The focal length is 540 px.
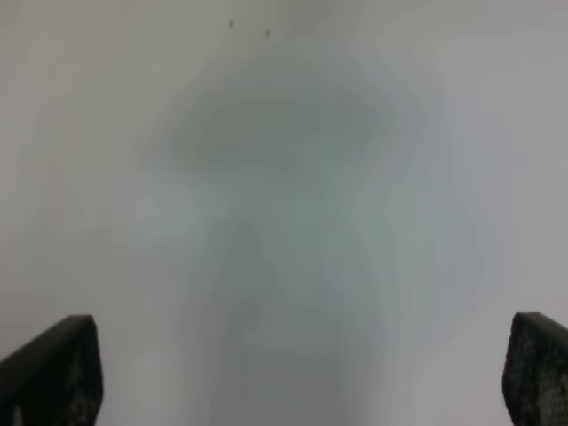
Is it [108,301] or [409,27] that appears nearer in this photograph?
[108,301]

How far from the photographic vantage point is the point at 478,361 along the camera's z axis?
1.089ft

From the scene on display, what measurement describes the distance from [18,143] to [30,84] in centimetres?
4.7

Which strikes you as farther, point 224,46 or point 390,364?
point 224,46

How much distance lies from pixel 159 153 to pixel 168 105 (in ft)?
0.125

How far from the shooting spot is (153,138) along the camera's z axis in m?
0.378

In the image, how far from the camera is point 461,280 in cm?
34.9

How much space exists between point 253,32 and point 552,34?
0.227m

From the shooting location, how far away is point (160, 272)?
0.346 metres

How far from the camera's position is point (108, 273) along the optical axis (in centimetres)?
34.5

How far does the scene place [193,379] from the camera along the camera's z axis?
32.4 centimetres

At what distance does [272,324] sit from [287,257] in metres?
0.044

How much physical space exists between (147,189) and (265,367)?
0.141 m

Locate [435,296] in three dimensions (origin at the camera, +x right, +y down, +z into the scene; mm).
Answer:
(95, 53, 345)

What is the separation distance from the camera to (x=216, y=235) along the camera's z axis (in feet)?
1.166

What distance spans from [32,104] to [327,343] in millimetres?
263

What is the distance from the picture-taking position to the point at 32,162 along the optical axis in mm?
370

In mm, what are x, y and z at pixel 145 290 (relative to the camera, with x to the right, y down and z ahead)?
(-89, 48, 342)

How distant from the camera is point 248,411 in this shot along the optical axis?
0.319 metres

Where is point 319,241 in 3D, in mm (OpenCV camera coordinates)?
(22, 18, 356)

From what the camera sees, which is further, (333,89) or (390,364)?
(333,89)
